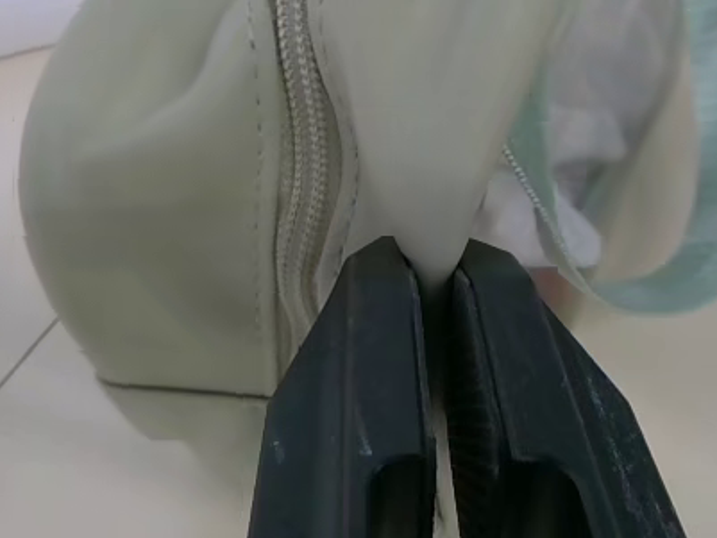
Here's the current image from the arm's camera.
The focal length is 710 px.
Question: I'd like the distance from the camera to the point at (x=442, y=74). Tell me briefly.
Answer: Somewhere near 8.7 cm.

Question: Can you tell how far the point at (x=413, y=97) is from the camera? Tell me briefly.
Answer: The depth is 8.7 cm.

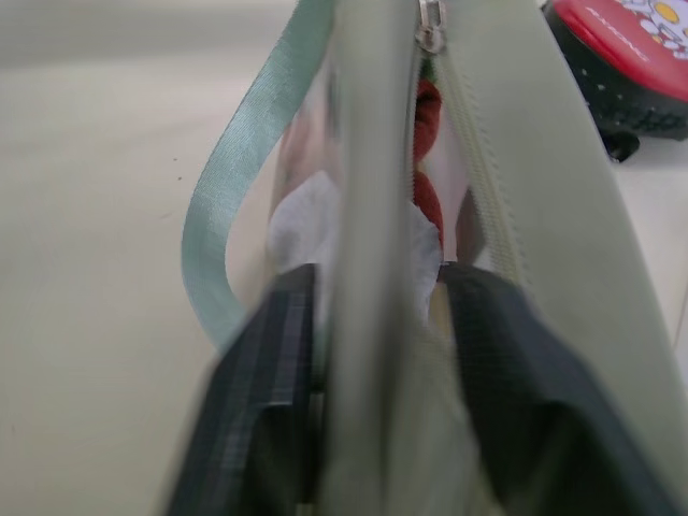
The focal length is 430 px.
Question: I'd like the distance from the camera to the point at (x=660, y=116). Tell me briefly.
Answer: Somewhere near 32.8 cm.

Question: Can you tell how far the point at (x=323, y=479) is from the camera? Tell me briefly.
Answer: The depth is 7.0 cm.

